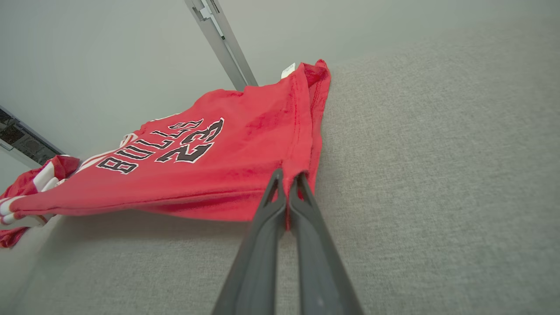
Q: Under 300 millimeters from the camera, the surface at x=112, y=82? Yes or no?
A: No.
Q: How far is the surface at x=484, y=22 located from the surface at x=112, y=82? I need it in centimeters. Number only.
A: 96.9
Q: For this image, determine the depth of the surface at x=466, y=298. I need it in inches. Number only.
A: 4.3
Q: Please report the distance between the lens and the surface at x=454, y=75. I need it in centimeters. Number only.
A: 22.1
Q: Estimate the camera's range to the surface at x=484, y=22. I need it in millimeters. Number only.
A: 286
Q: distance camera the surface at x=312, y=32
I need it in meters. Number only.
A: 0.574
